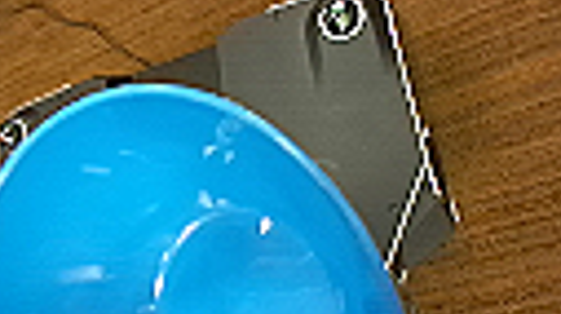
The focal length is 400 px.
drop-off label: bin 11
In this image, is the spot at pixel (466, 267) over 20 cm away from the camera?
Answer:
yes
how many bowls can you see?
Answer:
Just one
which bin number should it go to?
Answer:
It should go to bin 11.
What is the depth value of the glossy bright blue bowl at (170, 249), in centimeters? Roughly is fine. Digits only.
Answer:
20
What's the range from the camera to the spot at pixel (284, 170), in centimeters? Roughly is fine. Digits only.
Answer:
15
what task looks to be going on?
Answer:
It's not clear from this one frame, though it may involve the blue bowl sitting by a dark grey flat piece.
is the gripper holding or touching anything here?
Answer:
No gripper visible, can't tell
